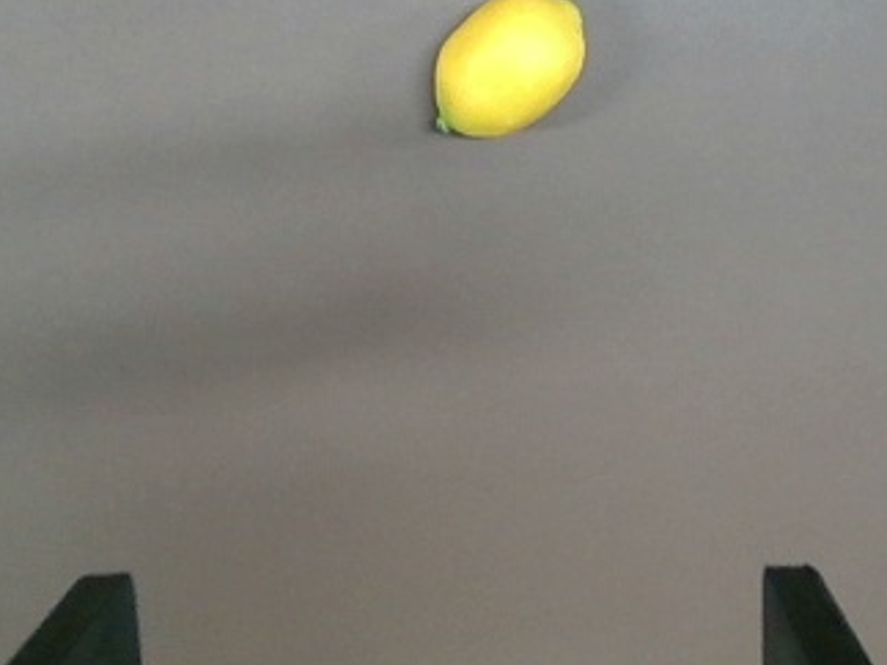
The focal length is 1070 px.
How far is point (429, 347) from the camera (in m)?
0.613
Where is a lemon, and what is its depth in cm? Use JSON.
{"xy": [512, 56], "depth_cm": 52.6}
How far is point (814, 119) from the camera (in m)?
0.587
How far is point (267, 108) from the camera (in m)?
0.586
